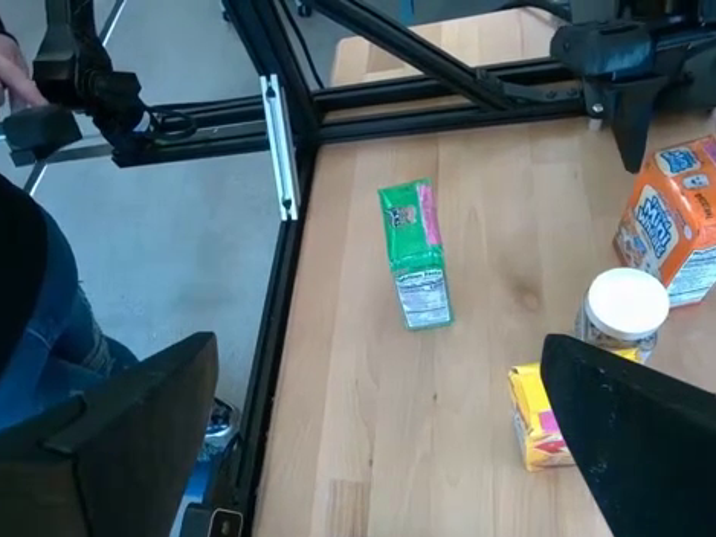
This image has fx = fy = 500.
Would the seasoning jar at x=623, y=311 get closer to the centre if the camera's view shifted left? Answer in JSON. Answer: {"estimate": "no"}
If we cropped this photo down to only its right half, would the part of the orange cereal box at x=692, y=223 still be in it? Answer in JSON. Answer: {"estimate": "yes"}
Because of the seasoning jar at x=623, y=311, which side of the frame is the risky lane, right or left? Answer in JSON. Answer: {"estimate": "right"}
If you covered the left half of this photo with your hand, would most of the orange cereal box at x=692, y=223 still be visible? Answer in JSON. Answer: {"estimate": "yes"}
